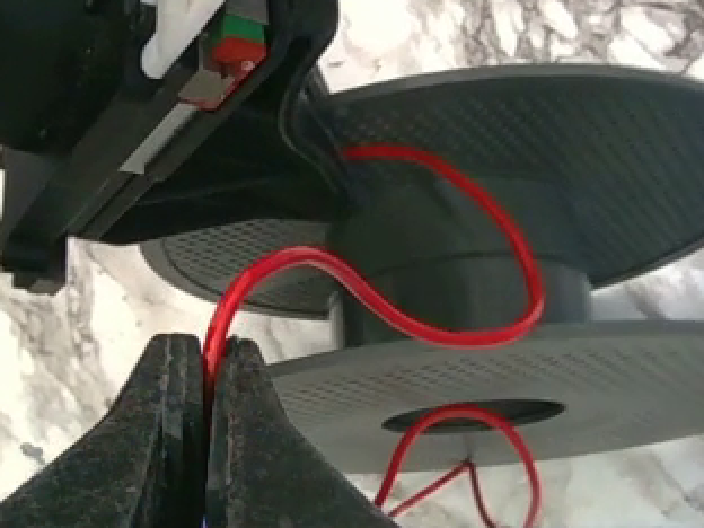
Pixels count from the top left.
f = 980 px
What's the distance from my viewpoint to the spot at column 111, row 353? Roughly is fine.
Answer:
45 centimeters
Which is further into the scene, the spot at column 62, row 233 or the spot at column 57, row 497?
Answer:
the spot at column 62, row 233
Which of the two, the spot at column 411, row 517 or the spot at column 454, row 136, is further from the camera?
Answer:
the spot at column 411, row 517
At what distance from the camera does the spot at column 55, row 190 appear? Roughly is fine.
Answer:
19 centimeters
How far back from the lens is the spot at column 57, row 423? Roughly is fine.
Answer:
45 centimeters
